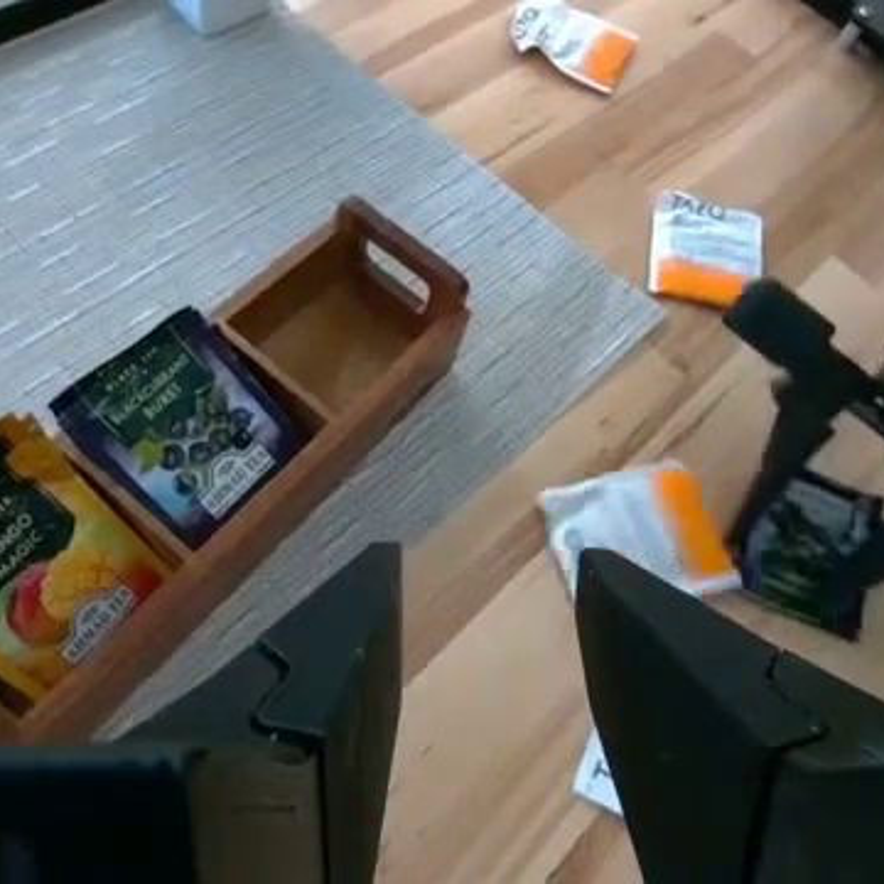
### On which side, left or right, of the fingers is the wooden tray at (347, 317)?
Pretty sure it's left.

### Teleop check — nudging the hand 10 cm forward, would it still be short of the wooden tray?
Yep

